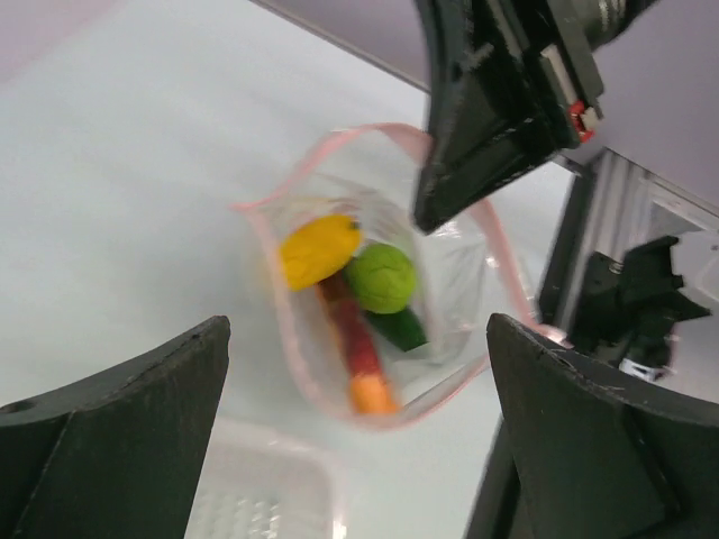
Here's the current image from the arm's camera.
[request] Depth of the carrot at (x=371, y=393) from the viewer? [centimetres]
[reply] 29 centimetres
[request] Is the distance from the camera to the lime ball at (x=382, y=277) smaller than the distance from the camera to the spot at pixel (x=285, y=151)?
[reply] Yes
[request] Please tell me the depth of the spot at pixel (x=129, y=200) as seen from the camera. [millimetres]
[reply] 496 millimetres
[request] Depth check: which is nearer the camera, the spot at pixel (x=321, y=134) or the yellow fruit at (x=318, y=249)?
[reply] The yellow fruit at (x=318, y=249)
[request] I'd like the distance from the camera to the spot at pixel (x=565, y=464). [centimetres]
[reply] 9 centimetres
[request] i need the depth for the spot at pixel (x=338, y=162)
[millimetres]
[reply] 586 millimetres
